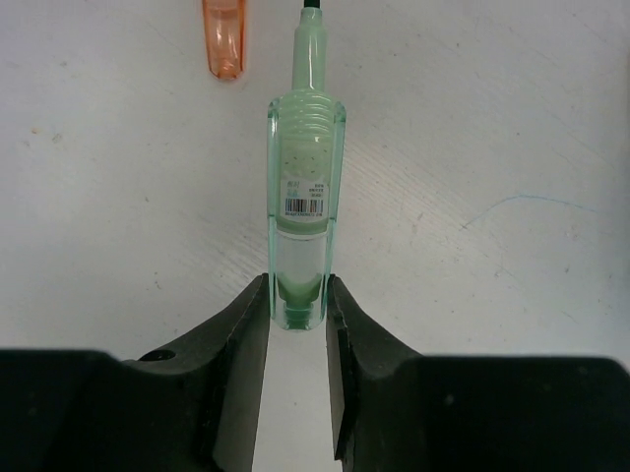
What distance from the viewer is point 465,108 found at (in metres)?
0.24

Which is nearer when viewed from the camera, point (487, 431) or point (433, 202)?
point (487, 431)

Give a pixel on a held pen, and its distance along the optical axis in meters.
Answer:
(304, 225), 0.136 meters

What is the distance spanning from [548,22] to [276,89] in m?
0.17

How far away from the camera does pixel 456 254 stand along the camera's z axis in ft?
0.84

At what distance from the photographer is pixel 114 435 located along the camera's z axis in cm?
3.9

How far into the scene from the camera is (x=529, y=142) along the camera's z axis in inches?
9.68

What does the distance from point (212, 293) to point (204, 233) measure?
0.04 meters

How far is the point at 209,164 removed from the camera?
24.4 centimetres

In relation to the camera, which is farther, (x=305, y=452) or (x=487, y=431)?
(x=305, y=452)

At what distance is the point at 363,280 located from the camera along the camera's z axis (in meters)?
0.26

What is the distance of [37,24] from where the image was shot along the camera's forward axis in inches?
9.06

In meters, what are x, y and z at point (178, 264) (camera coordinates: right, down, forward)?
(-0.090, 0.015, 0.252)

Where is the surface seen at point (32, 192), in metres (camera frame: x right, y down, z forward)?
(-0.181, -0.032, 0.244)

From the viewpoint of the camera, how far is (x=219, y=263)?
25.3 centimetres

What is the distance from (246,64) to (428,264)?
0.17 m
